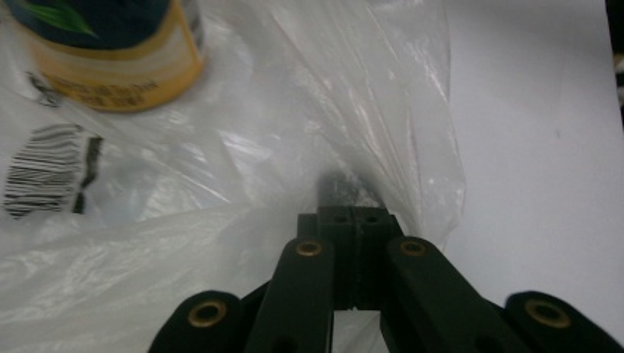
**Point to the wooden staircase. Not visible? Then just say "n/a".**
n/a

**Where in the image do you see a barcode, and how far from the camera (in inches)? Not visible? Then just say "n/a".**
column 46, row 172, 3.8 inches

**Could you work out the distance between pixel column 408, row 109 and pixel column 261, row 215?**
about 3.9 inches

